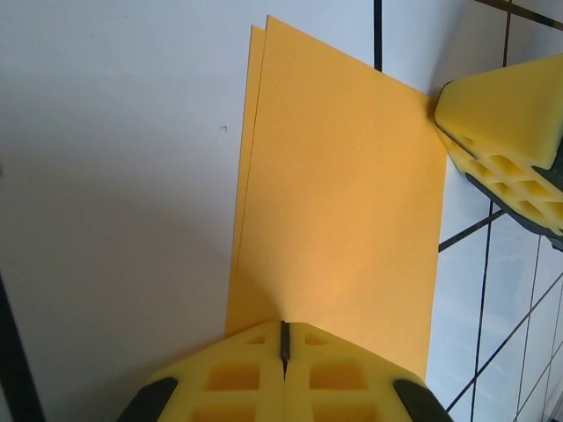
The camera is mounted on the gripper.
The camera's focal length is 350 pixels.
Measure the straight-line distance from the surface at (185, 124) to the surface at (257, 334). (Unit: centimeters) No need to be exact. 5 centimeters
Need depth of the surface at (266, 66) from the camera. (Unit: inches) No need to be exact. 3 inches
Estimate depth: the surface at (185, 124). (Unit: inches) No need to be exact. 3 inches
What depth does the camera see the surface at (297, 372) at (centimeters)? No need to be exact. 7 centimeters
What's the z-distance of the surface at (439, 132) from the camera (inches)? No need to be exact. 5 inches
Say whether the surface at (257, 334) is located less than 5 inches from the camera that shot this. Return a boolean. true
